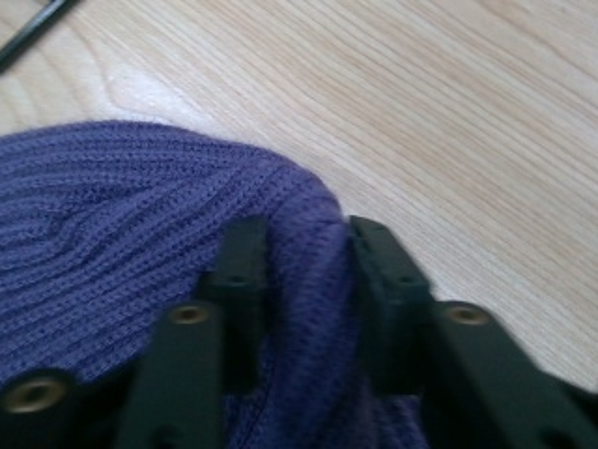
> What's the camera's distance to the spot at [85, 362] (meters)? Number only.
0.090
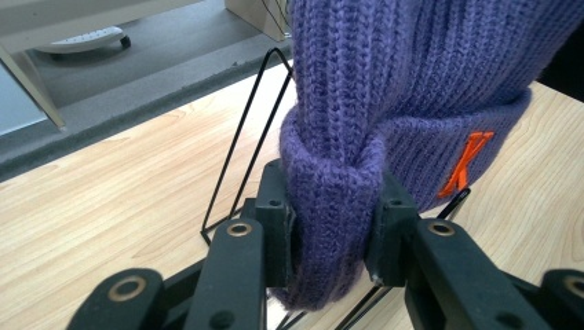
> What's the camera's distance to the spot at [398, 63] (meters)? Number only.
0.070
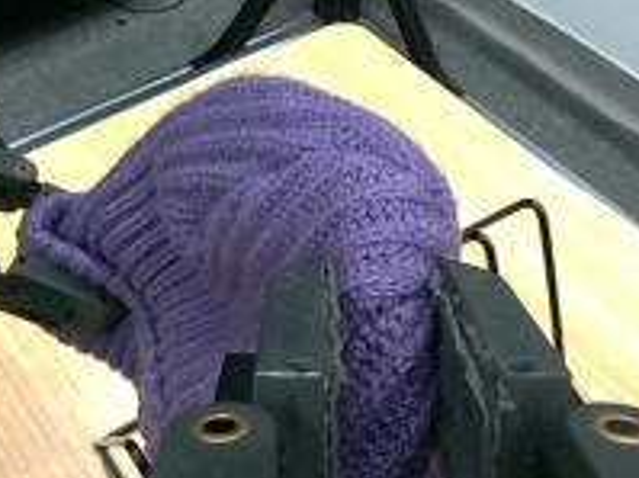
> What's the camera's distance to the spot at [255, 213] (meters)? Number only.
0.142
